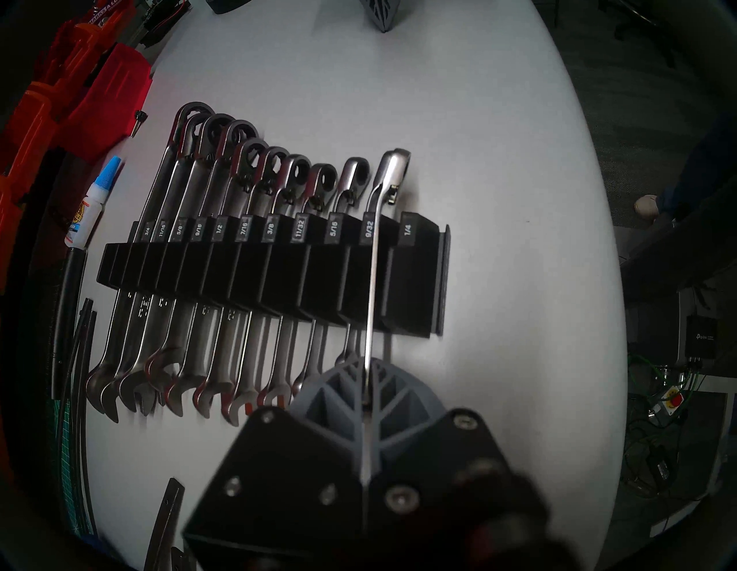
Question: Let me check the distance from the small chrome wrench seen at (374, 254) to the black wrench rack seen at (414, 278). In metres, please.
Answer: 0.021 m

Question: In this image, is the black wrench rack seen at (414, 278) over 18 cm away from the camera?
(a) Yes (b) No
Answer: b

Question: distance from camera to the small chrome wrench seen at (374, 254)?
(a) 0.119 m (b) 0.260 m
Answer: a

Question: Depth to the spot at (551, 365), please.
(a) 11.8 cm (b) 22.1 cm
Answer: a

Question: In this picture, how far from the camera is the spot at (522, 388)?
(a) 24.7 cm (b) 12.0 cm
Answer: b

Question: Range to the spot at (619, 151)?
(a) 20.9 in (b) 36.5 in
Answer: b

